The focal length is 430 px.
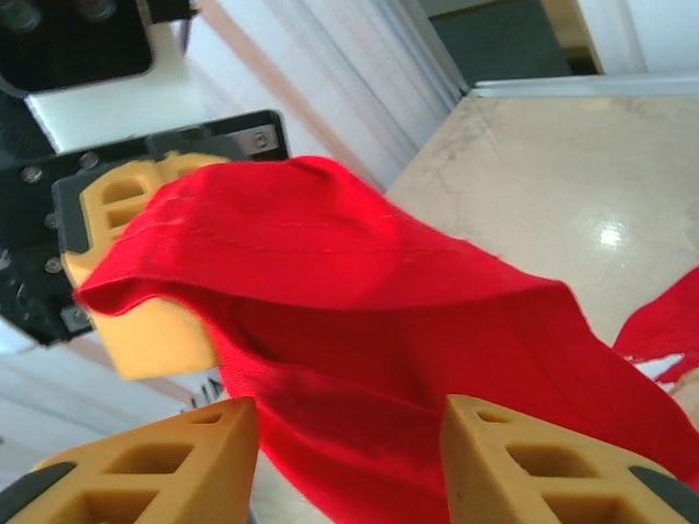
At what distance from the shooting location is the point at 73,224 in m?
0.10

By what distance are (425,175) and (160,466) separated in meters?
0.70

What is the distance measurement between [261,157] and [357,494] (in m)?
0.12

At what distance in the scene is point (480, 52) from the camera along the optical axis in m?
2.46

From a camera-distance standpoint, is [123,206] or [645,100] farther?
[645,100]

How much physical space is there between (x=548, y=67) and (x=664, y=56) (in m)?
1.57

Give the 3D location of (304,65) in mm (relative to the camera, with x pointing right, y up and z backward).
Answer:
(-74, 323, -709)

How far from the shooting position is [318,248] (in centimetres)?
8.3

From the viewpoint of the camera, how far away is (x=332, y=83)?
73.9 centimetres

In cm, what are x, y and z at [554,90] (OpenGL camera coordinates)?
(30.7, 25.7, -64.5)

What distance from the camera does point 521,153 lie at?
611 millimetres

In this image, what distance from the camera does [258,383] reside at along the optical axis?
91mm

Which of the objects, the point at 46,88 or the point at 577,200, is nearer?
the point at 46,88

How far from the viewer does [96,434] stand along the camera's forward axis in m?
0.74

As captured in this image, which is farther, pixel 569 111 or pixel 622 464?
pixel 569 111

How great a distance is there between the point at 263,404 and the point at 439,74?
2.711ft

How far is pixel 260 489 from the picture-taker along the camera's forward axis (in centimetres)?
55.1
